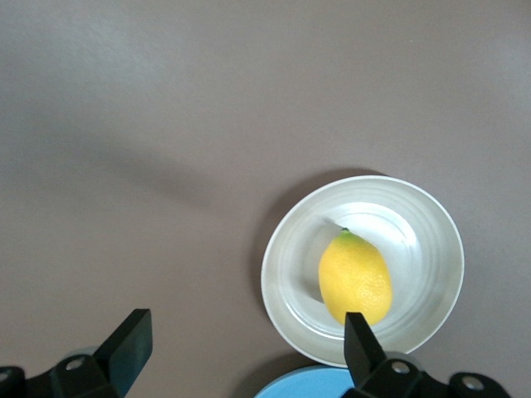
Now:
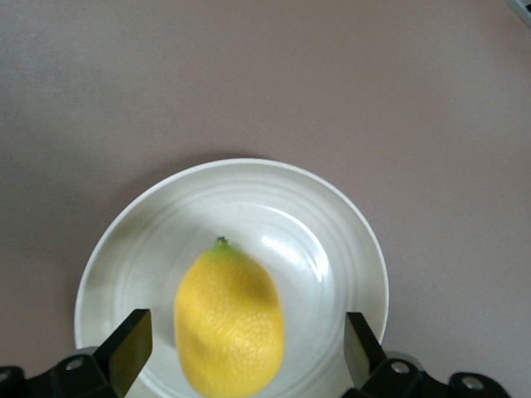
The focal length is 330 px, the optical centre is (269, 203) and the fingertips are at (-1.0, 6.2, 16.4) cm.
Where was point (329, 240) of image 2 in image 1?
[416, 222]
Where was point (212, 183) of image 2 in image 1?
[334, 192]
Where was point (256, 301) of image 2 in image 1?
[375, 268]
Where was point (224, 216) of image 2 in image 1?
[343, 212]
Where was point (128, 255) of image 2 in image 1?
[283, 242]
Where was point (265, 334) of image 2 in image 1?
[381, 287]
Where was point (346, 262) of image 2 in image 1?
[430, 237]
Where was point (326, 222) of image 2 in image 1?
[414, 210]
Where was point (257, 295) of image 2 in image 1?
[375, 264]
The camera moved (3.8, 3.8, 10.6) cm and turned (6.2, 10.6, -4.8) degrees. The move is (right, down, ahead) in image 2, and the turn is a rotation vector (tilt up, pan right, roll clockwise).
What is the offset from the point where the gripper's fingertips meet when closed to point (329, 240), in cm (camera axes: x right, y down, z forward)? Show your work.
Match in image 1: (416, 222)
Lens distortion: small
Corrected for the turn = (416, 222) rotated by (-6.2, -10.6, 4.8) degrees = (346, 265)
Parallax in y = 265 - 240 = 25 px
Pixels from centre = 265 - 203 = 62 px
Depth = (focal length × move down - pixels from centre × move ahead) / parallax = (330 × 3.8 - 62 × 10.6) / 25 = (1254 - 657.2) / 25 = 596.8 / 25 = 23.9 cm
Right of the camera = (x - centre x) × depth / focal length = (329 - 269) × 23.9 / 330 = 4.3 cm
Down from the camera = (y - centre y) × depth / focal length = (240 - 203) × 23.9 / 330 = 2.7 cm
Offset = (right, down, depth) - fingertips = (4.3, 2.7, 23.9) - (-1.0, 6.2, 16.4) = (5.3, -3.5, 7.5) cm
If I closed now, would that point be between the fingertips? no
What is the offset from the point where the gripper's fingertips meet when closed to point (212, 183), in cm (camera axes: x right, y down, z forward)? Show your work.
Match in image 1: (334, 192)
Lens distortion: small
Corrected for the turn = (334, 192) rotated by (-6.2, -10.6, 4.8) degrees = (271, 231)
Parallax in x = 271 - 212 = 59 px
Pixels from centre = 271 - 269 = 2 px
Depth = (focal length × move right - pixels from centre × move ahead) / parallax = (330 × 3.8 - 2 × 10.6) / 59 = (1254 - 21.2) / 59 = 1232.8 / 59 = 20.9 cm
Right of the camera = (x - centre x) × depth / focal length = (212 - 269) × 20.9 / 330 = -3.6 cm
Down from the camera = (y - centre y) × depth / focal length = (183 - 203) × 20.9 / 330 = -1.3 cm
Offset = (right, down, depth) - fingertips = (-3.6, -1.3, 20.9) - (-1.0, 6.2, 16.4) = (-2.6, -7.5, 4.5) cm
If I closed now, would that point be between the fingertips? no
